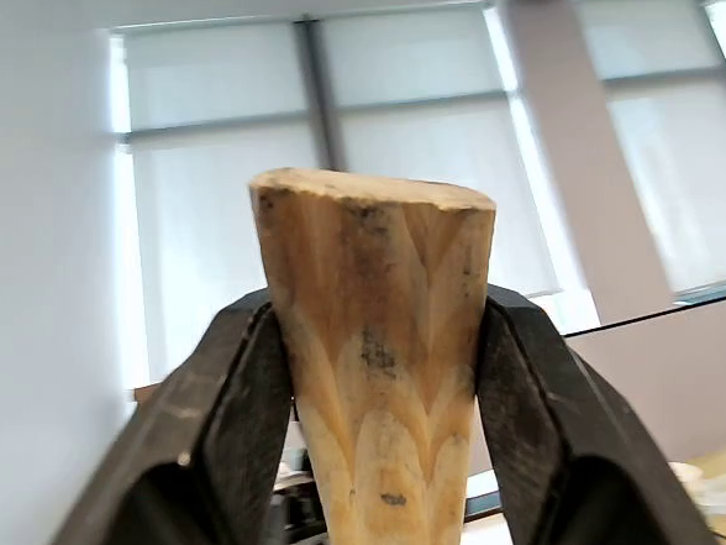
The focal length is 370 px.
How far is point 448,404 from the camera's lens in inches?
3.05

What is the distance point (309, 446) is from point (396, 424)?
0.071 feet

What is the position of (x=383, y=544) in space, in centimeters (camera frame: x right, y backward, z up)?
(0.5, -8.8, -6.5)

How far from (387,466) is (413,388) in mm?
22

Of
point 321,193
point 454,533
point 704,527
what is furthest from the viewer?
point 454,533

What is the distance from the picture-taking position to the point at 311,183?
0.07 meters

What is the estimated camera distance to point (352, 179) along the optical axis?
0.07m

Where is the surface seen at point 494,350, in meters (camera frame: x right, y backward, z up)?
(0.025, -0.072, -0.015)

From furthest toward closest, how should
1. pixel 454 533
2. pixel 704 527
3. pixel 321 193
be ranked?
1. pixel 454 533
2. pixel 321 193
3. pixel 704 527

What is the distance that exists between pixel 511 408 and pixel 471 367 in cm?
1.4

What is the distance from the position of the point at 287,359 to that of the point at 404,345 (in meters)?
0.03

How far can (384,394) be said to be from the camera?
0.248ft

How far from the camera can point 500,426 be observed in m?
0.07

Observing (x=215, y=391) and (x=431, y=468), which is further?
(x=431, y=468)

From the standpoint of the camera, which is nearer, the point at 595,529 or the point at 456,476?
the point at 595,529

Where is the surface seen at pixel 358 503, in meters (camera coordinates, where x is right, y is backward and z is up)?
(-0.001, -0.087, -0.054)

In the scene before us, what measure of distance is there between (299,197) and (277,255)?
0.01 meters

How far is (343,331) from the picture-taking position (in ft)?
0.23

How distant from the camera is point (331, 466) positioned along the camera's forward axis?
0.08 meters

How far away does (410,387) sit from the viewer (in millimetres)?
75

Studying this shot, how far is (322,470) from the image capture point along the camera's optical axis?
8.5 centimetres

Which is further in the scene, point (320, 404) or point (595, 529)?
point (320, 404)
